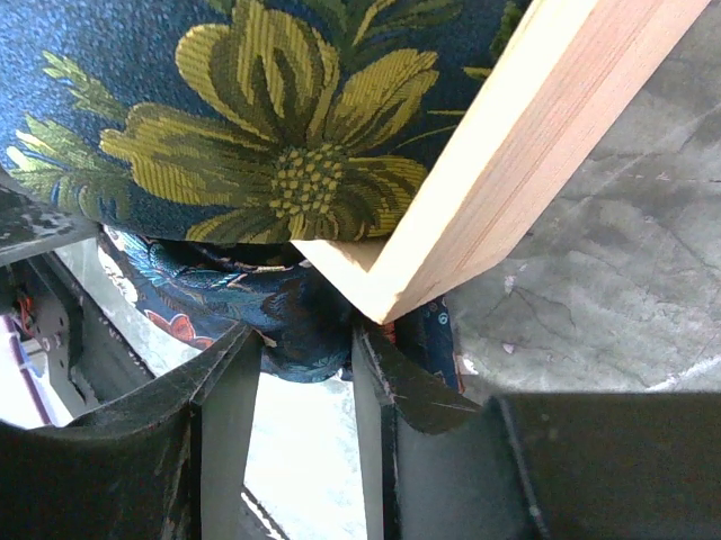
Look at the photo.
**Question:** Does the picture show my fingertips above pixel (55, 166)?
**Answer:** No.

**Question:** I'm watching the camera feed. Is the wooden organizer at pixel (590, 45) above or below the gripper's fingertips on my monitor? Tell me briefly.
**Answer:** The wooden organizer at pixel (590, 45) appears above the gripper's fingertips in the shot.

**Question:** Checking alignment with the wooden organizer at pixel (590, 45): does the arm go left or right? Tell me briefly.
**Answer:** From what I can see, right.

